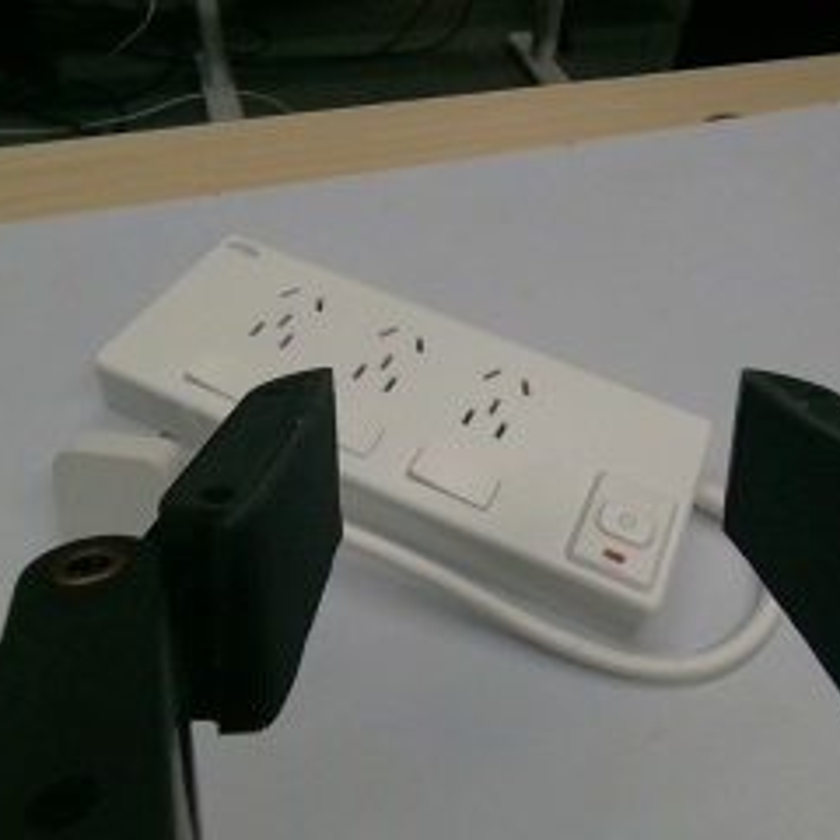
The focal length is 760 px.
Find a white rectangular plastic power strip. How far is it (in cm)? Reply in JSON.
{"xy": [519, 467], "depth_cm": 25.9}
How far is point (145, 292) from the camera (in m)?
0.33
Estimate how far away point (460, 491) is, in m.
0.25
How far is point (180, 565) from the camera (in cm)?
7.4
